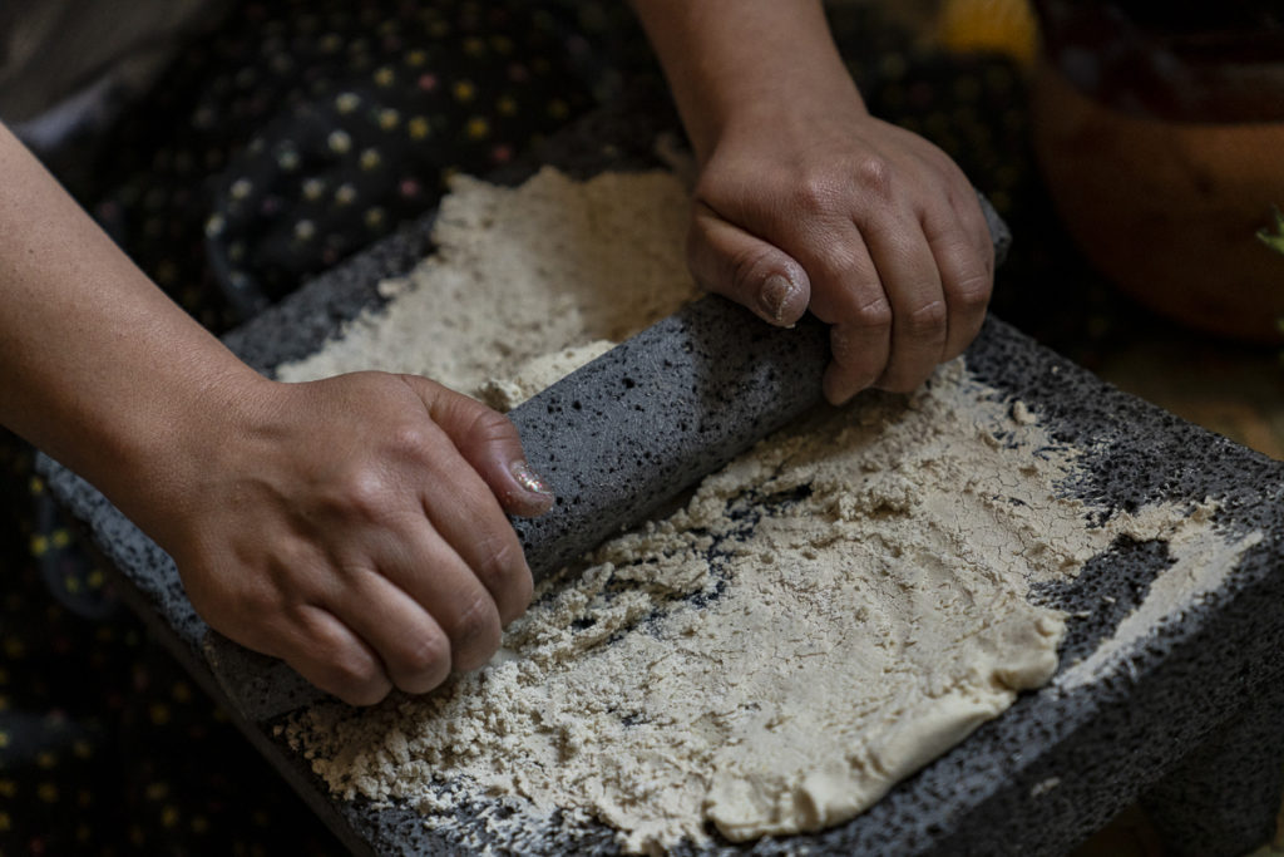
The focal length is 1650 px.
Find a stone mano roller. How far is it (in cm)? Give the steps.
Pixel: (623, 439)
Opposite edges: (231, 697), (988, 208)
Span in pixels = √((988 - 231)² + (697 - 208)²) = 901 px
True span ≈ 28.0 cm
Distance = focal length × true span / span in pixels = 1650 × 28.0 / 901 = 51.3 cm
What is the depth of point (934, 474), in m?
0.516
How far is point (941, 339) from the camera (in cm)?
52.2
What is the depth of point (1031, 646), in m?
0.450
